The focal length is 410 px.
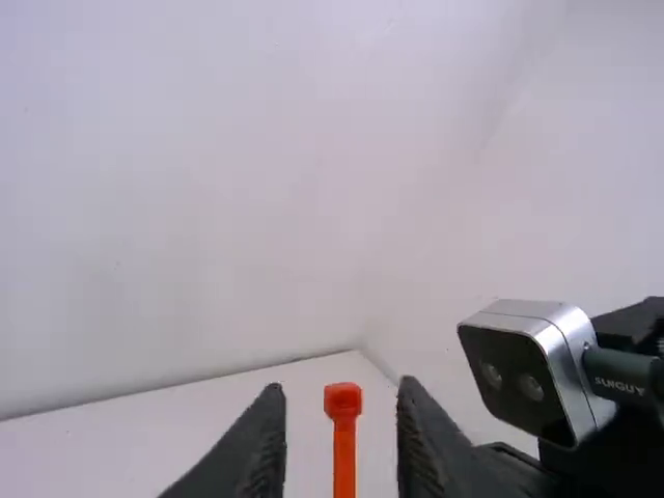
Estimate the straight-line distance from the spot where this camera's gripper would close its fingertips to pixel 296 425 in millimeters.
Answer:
645

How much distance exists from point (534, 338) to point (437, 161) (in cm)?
75.7

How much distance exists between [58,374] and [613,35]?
109.8 centimetres

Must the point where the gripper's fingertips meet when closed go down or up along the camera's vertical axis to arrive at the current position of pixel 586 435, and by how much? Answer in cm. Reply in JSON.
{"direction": "down", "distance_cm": 2.3}

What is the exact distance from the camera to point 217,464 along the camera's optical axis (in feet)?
0.196

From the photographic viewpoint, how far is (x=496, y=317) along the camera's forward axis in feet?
0.482

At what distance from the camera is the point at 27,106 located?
332 mm

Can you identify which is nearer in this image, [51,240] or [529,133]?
[51,240]

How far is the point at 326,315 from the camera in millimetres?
837

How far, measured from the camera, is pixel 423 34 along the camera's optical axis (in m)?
0.615

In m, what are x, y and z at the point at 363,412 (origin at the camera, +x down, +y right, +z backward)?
(0.324, 0.046, -0.821)

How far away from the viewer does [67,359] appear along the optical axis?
478 mm

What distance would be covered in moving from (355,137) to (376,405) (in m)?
0.564

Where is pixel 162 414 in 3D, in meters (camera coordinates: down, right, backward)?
(0.224, -0.248, -0.558)

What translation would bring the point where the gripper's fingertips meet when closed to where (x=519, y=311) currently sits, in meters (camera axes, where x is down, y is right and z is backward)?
(-0.013, 0.063, -0.049)

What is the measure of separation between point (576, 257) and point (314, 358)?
581 millimetres

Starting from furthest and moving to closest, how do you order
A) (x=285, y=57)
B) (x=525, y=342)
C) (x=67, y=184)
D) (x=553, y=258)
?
(x=553, y=258) → (x=285, y=57) → (x=67, y=184) → (x=525, y=342)

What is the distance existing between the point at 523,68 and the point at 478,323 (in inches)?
34.72

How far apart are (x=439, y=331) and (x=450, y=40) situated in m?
0.605

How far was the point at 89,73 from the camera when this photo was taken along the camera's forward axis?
1.148 ft

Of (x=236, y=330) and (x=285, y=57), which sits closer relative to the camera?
(x=285, y=57)

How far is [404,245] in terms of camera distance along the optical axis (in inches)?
36.16

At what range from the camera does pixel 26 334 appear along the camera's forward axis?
0.428 m

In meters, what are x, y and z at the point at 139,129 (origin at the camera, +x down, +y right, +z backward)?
(-0.124, -0.201, -0.402)

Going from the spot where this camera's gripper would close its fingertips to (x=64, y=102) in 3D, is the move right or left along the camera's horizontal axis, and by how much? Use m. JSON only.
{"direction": "left", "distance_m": 0.240}

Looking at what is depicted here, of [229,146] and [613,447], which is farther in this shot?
[229,146]

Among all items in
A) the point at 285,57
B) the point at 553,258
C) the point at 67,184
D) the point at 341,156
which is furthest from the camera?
the point at 553,258
